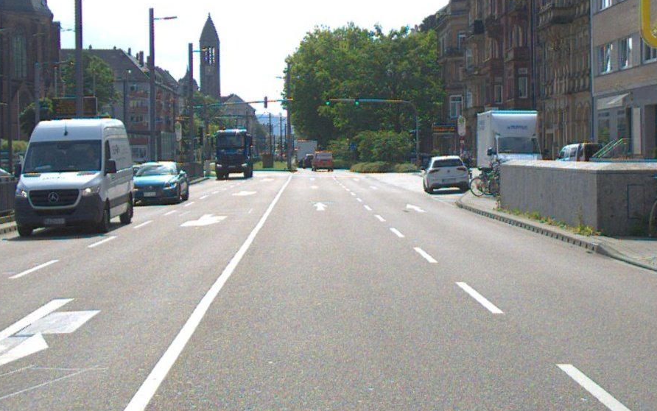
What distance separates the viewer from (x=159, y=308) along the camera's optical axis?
12.7 metres

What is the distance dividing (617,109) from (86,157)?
39.6 meters

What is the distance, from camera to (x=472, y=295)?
13.8 meters

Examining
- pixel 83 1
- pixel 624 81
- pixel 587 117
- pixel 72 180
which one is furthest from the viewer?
pixel 587 117

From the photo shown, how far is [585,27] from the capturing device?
69839mm

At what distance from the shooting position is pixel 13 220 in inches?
1218

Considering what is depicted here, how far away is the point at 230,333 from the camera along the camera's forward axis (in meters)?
10.7

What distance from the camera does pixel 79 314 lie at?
12486 mm

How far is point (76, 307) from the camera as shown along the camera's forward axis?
13.2 metres

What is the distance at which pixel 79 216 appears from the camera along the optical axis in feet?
90.5

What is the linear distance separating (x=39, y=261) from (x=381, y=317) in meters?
10.2

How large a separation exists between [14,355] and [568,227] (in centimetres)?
1672

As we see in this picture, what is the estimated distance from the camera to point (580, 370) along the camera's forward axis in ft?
29.1

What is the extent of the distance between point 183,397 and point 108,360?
74.6 inches

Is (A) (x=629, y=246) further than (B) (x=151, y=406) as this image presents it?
Yes

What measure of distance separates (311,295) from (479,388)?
5774mm

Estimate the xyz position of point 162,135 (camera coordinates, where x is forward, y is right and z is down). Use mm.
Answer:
(64435, -8955, -3612)

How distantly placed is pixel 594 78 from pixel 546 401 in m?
62.4

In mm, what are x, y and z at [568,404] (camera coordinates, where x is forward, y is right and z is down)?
(7539, 1522, 1203)

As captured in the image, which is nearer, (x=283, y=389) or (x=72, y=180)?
(x=283, y=389)

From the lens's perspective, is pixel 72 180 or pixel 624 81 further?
pixel 624 81

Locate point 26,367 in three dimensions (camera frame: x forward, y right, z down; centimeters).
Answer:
(929, -232, 119)

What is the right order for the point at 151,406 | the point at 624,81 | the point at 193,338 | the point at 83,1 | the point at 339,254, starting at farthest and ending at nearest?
the point at 624,81 > the point at 83,1 > the point at 339,254 > the point at 193,338 > the point at 151,406
